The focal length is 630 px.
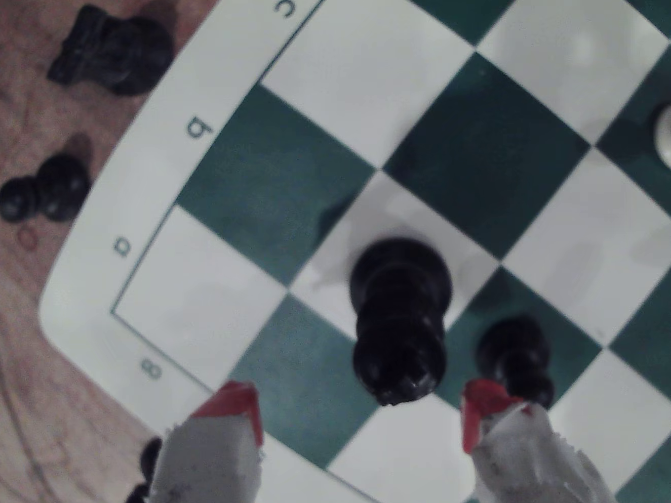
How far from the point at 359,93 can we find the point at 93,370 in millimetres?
107

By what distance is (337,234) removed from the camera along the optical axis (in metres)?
0.151

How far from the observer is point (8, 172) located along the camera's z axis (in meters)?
0.158

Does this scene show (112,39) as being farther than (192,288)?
No

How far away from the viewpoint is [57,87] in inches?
5.97

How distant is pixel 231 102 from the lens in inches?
5.78

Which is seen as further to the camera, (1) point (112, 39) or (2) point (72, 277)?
(2) point (72, 277)

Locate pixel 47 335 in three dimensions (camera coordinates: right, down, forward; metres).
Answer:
(-0.088, 0.024, 0.165)

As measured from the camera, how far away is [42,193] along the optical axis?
0.457 feet

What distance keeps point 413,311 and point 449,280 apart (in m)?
0.028

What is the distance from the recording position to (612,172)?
0.460ft

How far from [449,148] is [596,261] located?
4.7 cm

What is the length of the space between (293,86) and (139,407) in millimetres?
99

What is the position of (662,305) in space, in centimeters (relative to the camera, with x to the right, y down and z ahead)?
(8.5, 1.4, 14.5)

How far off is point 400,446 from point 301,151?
8.1 centimetres

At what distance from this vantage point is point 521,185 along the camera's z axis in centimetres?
14.4

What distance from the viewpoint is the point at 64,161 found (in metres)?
0.151

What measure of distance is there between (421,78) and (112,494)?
157 mm

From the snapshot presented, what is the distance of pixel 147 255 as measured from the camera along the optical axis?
0.157 m

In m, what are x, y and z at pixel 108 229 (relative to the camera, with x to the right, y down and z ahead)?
(-0.062, -0.006, 0.157)
